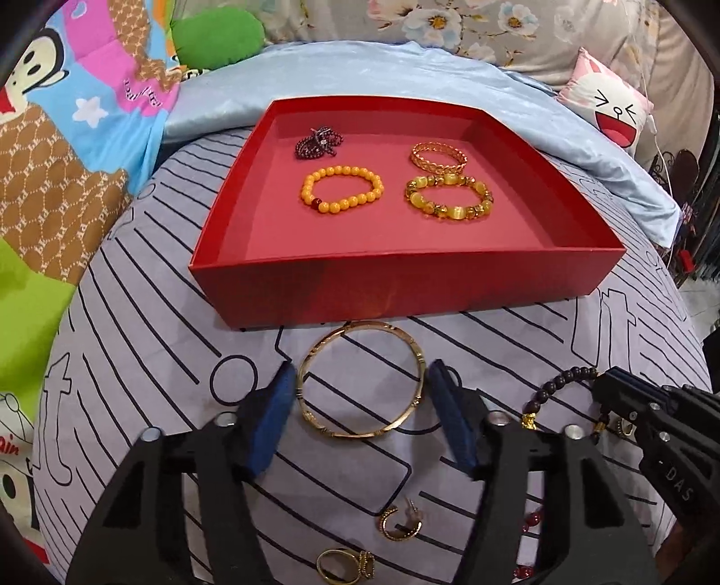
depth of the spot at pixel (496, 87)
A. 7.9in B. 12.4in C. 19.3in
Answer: C
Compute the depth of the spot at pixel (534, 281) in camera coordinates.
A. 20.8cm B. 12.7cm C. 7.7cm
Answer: B
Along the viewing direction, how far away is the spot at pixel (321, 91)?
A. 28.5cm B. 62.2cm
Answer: A
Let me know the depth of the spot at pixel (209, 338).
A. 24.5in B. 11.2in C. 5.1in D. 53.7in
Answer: C
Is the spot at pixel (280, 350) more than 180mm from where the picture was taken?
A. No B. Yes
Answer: A
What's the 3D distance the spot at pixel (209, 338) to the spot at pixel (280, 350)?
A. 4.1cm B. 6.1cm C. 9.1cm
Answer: A
